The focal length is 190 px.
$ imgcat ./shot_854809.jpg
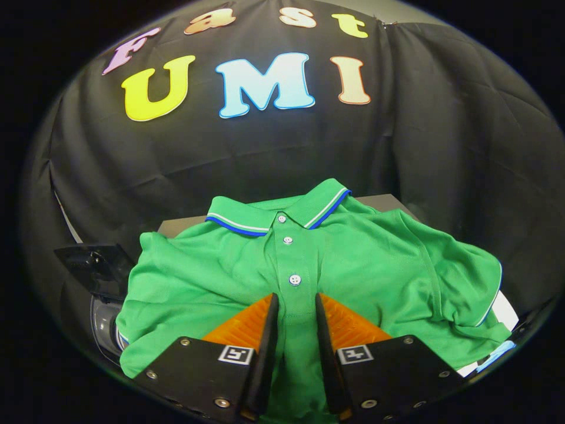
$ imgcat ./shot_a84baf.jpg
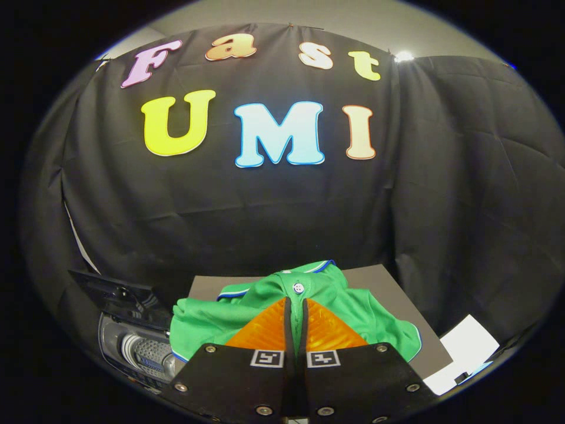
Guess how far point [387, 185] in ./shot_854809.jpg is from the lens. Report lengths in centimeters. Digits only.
87.4
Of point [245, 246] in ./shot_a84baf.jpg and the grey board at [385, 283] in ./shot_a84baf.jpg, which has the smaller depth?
grey board at [385, 283] in ./shot_a84baf.jpg
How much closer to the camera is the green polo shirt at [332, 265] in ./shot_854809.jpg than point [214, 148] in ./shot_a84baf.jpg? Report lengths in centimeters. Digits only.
55.0
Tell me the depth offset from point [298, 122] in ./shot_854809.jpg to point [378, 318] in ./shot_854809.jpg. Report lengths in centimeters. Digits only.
-57.4
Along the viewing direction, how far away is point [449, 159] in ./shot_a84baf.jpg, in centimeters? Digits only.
59.0
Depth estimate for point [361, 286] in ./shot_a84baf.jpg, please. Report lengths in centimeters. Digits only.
30.6
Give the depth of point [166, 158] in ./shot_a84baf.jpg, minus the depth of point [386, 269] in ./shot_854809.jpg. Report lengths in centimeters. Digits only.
51.8
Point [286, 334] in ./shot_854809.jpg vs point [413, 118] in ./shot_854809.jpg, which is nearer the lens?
point [286, 334] in ./shot_854809.jpg
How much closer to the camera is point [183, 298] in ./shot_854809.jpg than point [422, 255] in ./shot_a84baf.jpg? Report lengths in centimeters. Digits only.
60.0
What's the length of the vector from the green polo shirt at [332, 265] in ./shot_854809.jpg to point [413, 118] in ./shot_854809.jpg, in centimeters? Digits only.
86.9
